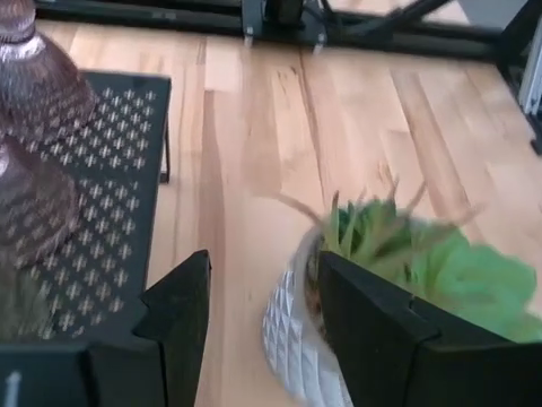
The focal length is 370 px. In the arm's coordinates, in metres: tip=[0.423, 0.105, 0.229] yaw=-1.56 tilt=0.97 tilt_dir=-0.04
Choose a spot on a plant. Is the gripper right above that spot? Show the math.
Plant: pixel (477, 283)
Spot straight below the gripper: (225, 395)
Gap right in the picture ≈ 0.134 m
Gap up in the picture ≈ 0.037 m
Picture right, in the arm's axes = (cos(yaw), sin(yaw)) = (cos(-1.56), sin(-1.56)) = (0.011, -1.000)
Picture up, in the arm's axes = (-sin(yaw), cos(yaw)) = (1.000, 0.011)
Move = gap right × picture right + gap up × picture up = 0.134 × (0.011, -1.000) + 0.037 × (1.000, 0.011) = (0.038, -0.134) m
Target = tip + move = (0.423, 0.105) + (0.038, -0.134) = (0.461, -0.029) m
Length of the move = √(0.038² + (-0.134)²) = 0.139 m
Lined up (within 0.02 m)? 0.139 ≥ 0.02, so no
